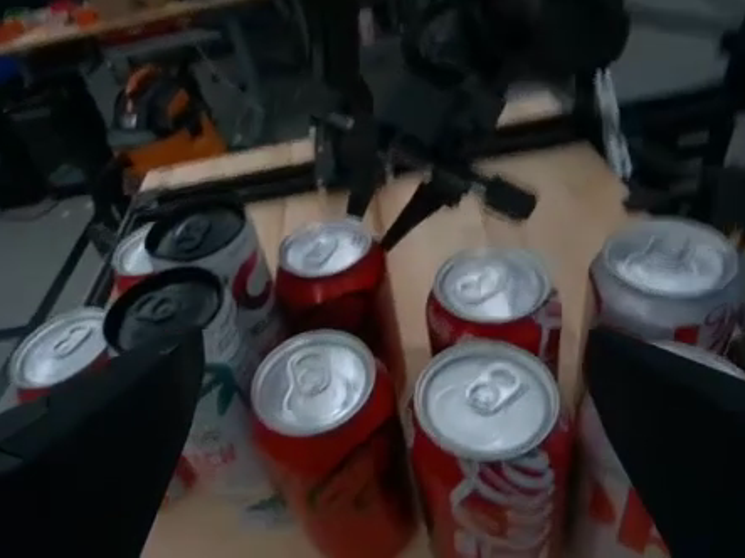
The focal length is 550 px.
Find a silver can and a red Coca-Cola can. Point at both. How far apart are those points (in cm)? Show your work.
Silver can: at (666, 264), depth ≈ 24.0 cm
Red Coca-Cola can: at (490, 439), depth ≈ 19.2 cm
Offset across the image ≈ 11.0 cm
Depth offset = 24.0 - 19.2 = 4.8 cm
Total distance = sqrt(offset across the image^2 + depth offset^2) = sqrt(11.0^2 + 4.8^2) = 12.0 cm
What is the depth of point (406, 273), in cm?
68.1
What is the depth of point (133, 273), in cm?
29.8
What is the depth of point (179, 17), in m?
2.616
